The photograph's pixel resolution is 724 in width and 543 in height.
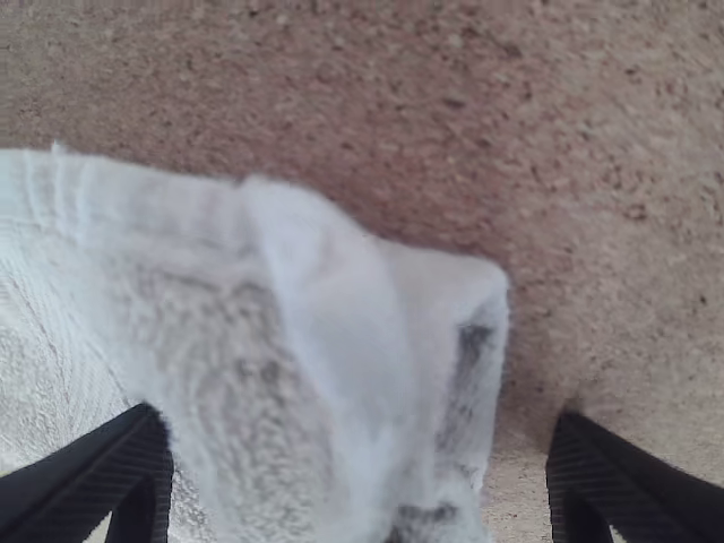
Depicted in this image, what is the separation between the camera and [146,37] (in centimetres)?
8.3

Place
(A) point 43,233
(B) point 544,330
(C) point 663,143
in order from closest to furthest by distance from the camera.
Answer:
(C) point 663,143
(B) point 544,330
(A) point 43,233

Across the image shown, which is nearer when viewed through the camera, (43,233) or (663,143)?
(663,143)

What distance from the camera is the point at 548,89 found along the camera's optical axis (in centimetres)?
6.9

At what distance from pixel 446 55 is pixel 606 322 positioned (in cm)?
4.4

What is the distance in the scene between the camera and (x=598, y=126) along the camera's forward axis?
6.9cm

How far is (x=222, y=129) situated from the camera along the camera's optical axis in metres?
0.088

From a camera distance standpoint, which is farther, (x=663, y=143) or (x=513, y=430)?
(x=513, y=430)

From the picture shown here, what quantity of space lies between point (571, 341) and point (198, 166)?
0.208 ft

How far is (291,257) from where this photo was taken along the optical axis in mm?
90

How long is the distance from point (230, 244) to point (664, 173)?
0.064m

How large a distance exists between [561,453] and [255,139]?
67mm

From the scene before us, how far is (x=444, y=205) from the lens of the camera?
83 millimetres

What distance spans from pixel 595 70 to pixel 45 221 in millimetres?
102

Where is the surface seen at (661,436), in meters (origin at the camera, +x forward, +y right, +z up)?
(0.093, 0.050, -0.026)

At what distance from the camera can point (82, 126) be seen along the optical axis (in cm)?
9.8

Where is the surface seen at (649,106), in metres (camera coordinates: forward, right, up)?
(0.065, 0.033, 0.021)

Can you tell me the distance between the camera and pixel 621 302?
0.082 m

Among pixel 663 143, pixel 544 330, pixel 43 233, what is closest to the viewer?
pixel 663 143

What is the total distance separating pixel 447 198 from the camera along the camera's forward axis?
82 mm

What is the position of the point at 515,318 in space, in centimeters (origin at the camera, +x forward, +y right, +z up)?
(9.0, 2.1, -0.5)

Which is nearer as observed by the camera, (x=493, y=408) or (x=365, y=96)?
(x=365, y=96)

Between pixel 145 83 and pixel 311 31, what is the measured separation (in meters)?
0.031
